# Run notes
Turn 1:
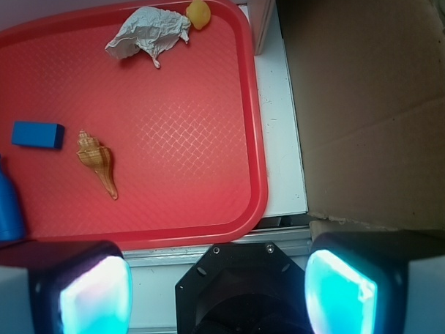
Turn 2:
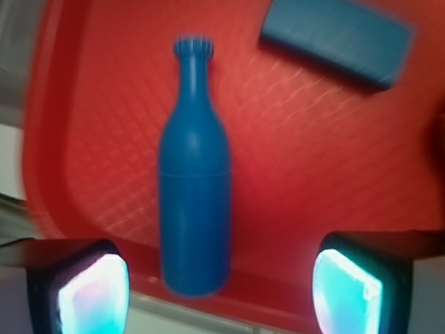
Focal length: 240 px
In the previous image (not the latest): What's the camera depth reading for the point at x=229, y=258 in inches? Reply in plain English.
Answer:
The distance from the camera to the point at x=229, y=258 is 10.3 inches.
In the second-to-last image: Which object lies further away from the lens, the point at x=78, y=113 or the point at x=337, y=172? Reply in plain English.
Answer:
In terms of distance to the camera, between the point at x=78, y=113 and the point at x=337, y=172 the larger belongs to the point at x=78, y=113.
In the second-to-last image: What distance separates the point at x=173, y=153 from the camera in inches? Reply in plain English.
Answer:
The depth at the point at x=173, y=153 is 11.5 inches.
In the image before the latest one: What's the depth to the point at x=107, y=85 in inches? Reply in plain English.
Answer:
The distance between the lens and the point at x=107, y=85 is 11.6 inches.
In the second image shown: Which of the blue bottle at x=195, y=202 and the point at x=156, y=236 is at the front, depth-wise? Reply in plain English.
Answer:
Of the blue bottle at x=195, y=202 and the point at x=156, y=236, the camera is closer to the blue bottle at x=195, y=202.
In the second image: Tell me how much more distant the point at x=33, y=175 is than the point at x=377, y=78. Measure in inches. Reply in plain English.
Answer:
The depth of the point at x=33, y=175 exceeds that of the point at x=377, y=78 by 0.9 inches.
